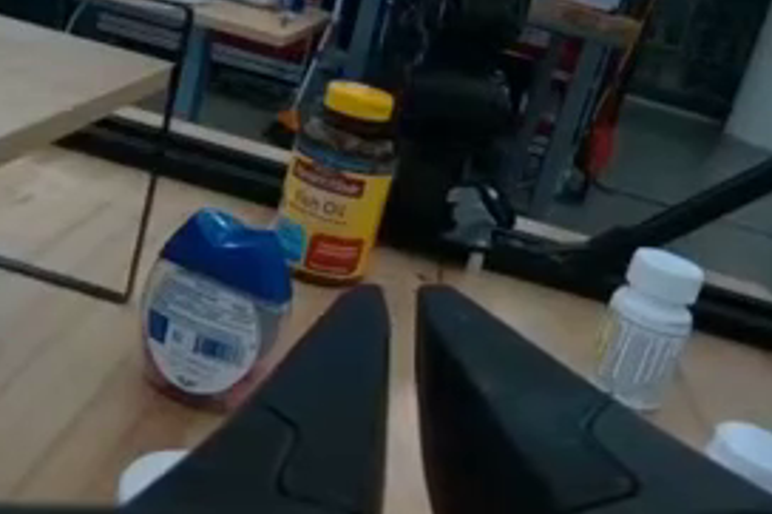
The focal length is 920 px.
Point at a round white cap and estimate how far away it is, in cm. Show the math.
Pixel: (659, 271)
Endpoints: (632, 265), (699, 288)
Apparent size = √((699 − 632)² + (288 − 265)²) = 71 px
True size ≈ 4.1 cm
Distance = focal length × true size ÷ apparent size = 920 × 4.1 ÷ 71 = 53.1 cm
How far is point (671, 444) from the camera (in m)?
0.068
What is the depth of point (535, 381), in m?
0.079
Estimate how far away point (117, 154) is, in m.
0.800
